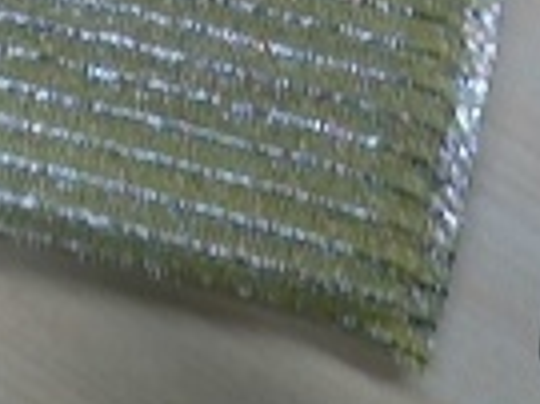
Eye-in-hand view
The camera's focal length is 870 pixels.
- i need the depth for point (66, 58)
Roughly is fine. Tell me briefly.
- By my estimate, point (66, 58) is 15 cm from the camera.
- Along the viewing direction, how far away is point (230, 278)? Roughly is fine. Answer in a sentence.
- From where the picture was taken, point (230, 278) is about 15 cm away.
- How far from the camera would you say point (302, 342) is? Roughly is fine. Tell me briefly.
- The camera's distance to point (302, 342) comes out to 16 cm.
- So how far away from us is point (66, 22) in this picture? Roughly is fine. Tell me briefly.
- The distance between the lens and point (66, 22) is 15 cm.
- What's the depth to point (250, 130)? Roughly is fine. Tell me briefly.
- The z-distance from the camera to point (250, 130) is 15 cm.
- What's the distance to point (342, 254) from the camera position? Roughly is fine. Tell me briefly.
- In camera coordinates, point (342, 254) has a depth of 15 cm.
